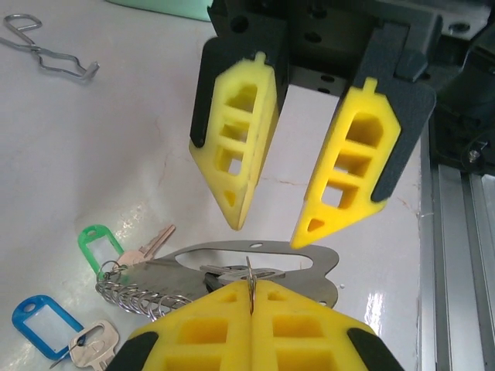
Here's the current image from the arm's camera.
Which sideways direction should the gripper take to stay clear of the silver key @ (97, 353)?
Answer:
right
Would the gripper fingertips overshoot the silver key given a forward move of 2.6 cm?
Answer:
no
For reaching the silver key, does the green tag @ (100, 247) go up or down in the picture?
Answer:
down
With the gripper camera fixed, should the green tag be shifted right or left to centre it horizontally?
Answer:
right
